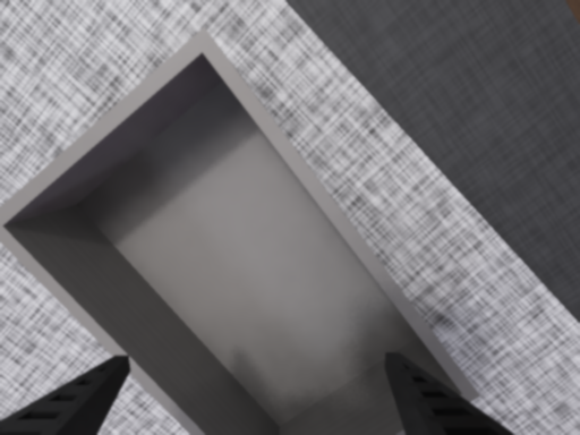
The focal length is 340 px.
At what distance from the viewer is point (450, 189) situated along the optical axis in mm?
161

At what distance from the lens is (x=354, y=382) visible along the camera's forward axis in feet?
0.582

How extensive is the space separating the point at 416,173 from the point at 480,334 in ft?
0.303

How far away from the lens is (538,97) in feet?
0.506

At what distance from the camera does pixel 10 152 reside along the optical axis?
158 mm

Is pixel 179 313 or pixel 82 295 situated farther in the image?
pixel 179 313

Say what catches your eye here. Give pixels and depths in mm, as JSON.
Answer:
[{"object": "tray", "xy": [220, 263], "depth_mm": 166}]

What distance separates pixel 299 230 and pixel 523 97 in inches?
4.66

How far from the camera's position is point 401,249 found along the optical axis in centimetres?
16.7

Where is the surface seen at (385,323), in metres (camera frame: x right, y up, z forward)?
(0.049, -0.054, 0.173)

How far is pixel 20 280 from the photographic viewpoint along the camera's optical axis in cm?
17.2

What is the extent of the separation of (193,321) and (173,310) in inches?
0.43

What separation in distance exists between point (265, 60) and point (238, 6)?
2.4 cm

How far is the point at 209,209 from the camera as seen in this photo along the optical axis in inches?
6.31

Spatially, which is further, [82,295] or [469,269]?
[469,269]

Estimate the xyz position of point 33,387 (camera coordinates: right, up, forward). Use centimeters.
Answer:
(-14.0, -9.3, 18.5)

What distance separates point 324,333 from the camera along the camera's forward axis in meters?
0.174
